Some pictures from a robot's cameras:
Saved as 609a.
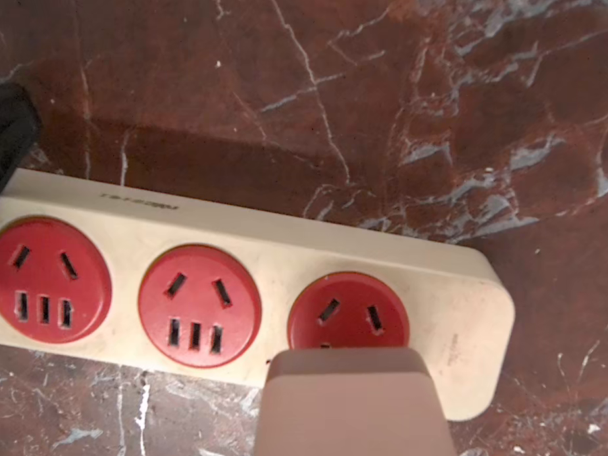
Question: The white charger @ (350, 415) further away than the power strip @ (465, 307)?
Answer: no

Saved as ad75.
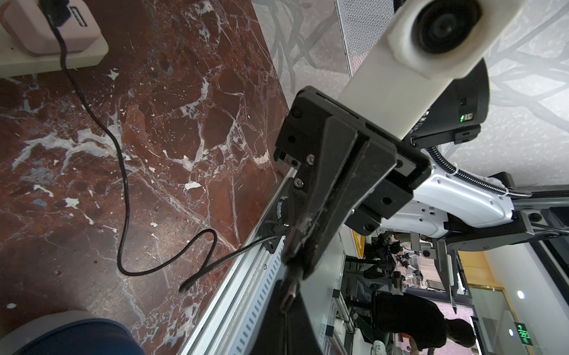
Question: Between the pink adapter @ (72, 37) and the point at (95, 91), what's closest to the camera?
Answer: the pink adapter @ (72, 37)

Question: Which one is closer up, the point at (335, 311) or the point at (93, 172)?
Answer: the point at (93, 172)

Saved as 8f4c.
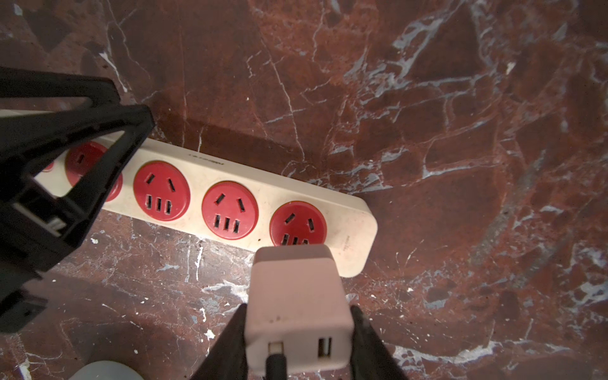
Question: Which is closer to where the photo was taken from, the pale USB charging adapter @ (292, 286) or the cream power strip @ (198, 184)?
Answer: the pale USB charging adapter

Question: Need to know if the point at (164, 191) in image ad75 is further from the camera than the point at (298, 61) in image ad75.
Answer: no

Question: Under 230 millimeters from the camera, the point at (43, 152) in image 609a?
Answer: yes

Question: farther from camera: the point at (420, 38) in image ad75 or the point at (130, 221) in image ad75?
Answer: the point at (130, 221) in image ad75

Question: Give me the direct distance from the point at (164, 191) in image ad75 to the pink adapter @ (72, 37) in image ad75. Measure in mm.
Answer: 169 millimeters

